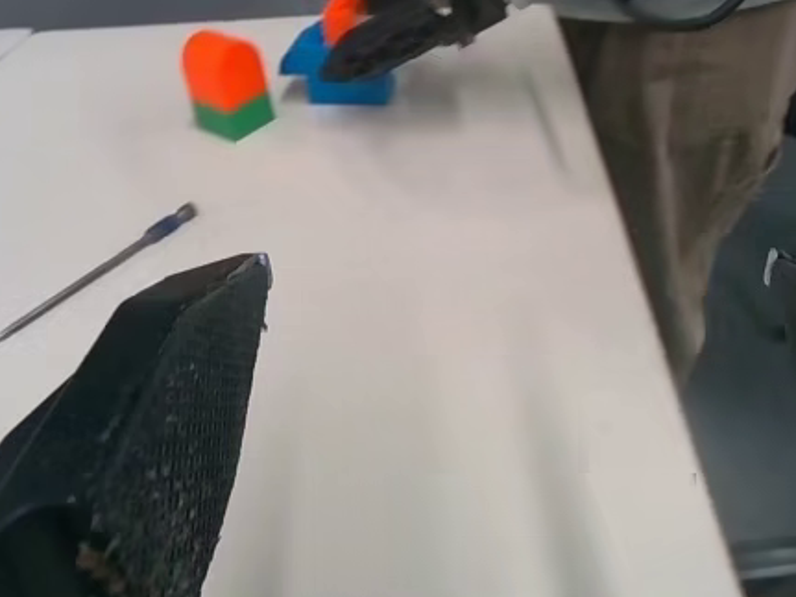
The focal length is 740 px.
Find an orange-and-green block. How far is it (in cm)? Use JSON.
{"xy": [224, 67], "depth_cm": 37.5}
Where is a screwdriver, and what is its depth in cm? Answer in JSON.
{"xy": [174, 220], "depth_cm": 33.4}
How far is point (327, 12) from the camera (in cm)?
40.1
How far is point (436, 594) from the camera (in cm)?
19.4
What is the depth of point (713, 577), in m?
0.194
